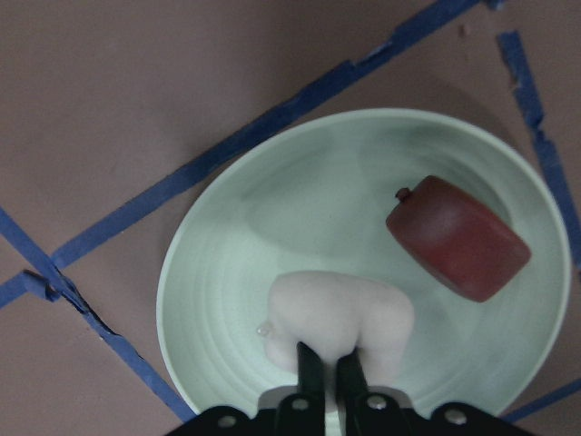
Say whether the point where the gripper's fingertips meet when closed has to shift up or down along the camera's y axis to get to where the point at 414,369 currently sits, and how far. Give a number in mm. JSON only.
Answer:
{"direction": "down", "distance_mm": 28}

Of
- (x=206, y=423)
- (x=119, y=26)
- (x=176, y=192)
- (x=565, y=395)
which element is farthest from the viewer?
(x=565, y=395)

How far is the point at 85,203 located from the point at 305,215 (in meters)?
0.104

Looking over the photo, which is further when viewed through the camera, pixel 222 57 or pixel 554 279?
pixel 554 279

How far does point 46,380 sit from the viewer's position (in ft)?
0.764

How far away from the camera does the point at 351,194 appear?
20.2 centimetres

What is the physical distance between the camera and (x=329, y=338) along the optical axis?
14.2cm

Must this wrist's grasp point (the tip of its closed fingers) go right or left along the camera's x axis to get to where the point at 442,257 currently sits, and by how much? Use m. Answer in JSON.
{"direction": "right", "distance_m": 0.050}

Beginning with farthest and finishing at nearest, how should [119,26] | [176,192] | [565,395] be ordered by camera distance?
[565,395], [176,192], [119,26]

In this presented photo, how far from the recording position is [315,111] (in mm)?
190

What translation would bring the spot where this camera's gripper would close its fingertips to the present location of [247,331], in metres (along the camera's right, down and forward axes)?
(-0.037, 0.002, 0.064)

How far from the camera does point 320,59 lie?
0.598ft

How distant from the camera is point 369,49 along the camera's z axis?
0.182 meters

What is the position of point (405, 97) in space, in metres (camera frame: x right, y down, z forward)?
(0.051, -0.055, 0.191)

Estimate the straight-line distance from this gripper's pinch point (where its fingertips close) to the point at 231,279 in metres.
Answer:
0.073

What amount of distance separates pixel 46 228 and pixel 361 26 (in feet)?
0.564

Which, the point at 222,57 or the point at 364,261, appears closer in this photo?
the point at 222,57

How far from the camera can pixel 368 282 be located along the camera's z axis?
0.158 m

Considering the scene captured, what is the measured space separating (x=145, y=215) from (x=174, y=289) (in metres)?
0.039

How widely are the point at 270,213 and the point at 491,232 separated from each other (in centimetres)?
9.7

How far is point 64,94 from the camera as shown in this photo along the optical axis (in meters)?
0.180

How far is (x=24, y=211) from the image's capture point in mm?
198

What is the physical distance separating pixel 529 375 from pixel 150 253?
20.6 centimetres

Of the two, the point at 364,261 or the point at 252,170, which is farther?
the point at 364,261

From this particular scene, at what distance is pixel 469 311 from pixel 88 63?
0.221 m

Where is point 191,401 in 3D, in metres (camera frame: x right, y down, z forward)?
(-0.050, 0.090, 0.208)

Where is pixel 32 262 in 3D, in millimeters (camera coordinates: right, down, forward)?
(-128, 21, 207)
